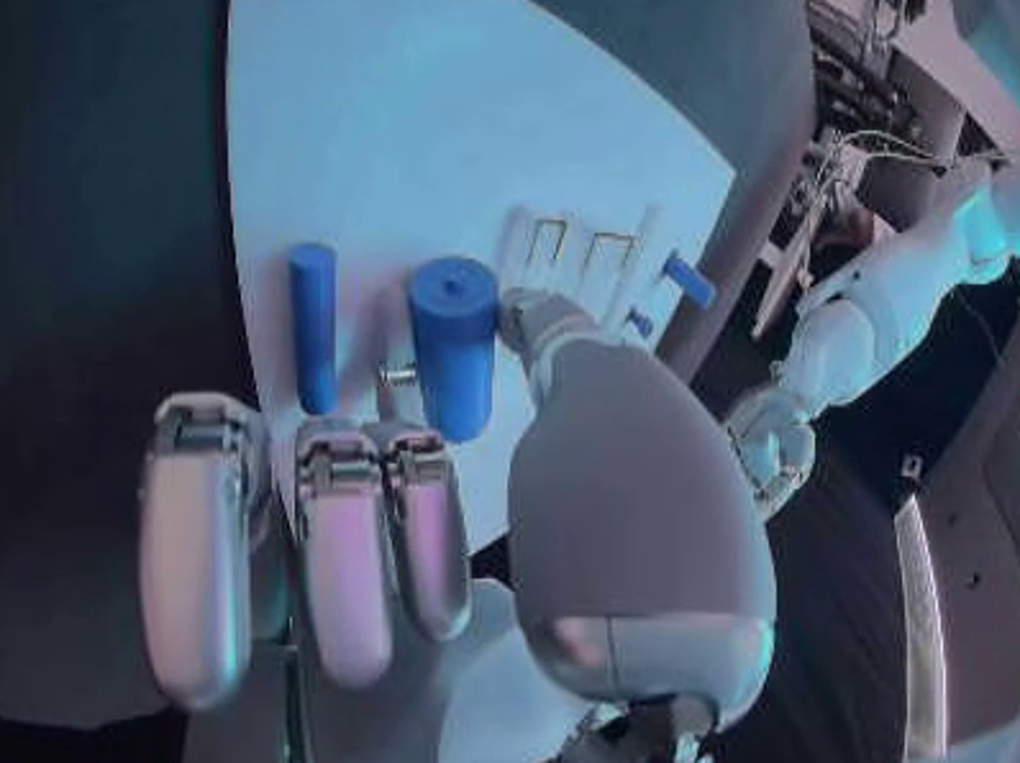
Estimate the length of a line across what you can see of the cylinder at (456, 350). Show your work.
Physical span ≈ 3.1 cm
Opposite edges: (413, 350), (493, 350)
Span in pixels = 493 - 413 = 80 px
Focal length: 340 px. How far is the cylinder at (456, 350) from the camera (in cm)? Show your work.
Distance from the camera = focal length × physical span / span in pixels = 340 × 3.1 / 80 = 13.2 cm
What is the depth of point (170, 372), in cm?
9.1
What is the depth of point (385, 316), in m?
0.14
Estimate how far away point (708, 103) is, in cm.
18.5
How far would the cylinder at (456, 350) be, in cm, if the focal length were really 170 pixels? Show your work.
Distance from the camera = focal length × physical span / span in pixels = 170 × 3.1 / 80 = 6.6 cm
